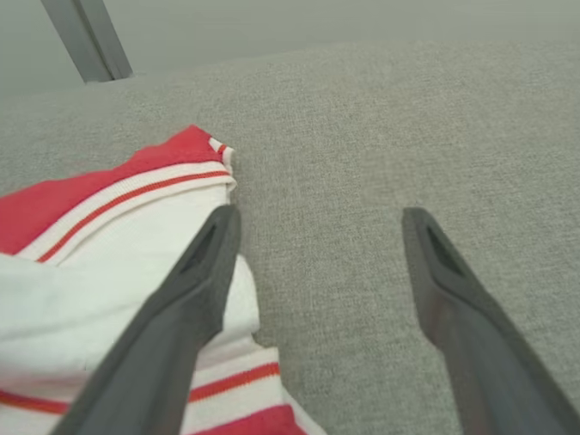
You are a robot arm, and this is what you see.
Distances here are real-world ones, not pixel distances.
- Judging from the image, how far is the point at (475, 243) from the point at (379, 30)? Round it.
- 21 inches
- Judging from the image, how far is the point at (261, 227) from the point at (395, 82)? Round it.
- 6 inches
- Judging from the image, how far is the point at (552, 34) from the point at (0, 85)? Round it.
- 28 inches
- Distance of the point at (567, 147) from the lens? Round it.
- 8 inches
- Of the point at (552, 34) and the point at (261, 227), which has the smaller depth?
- The point at (261, 227)
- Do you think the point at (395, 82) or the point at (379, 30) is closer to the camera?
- The point at (395, 82)
